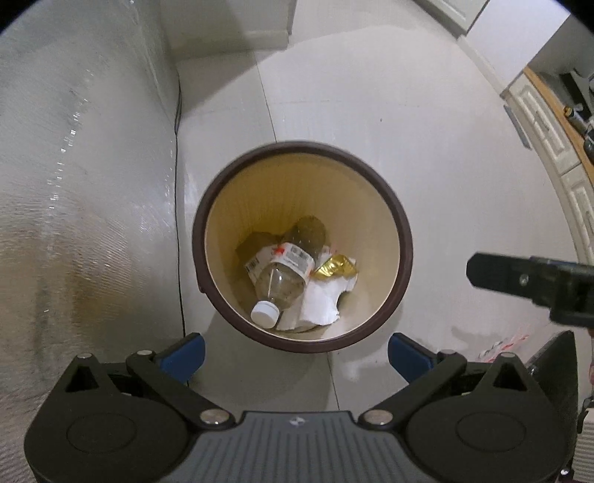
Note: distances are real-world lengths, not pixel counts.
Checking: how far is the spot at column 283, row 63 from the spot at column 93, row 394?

94.6 centimeters.

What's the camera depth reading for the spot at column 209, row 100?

62.8 centimeters.

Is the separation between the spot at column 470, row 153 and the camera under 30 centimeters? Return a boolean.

False

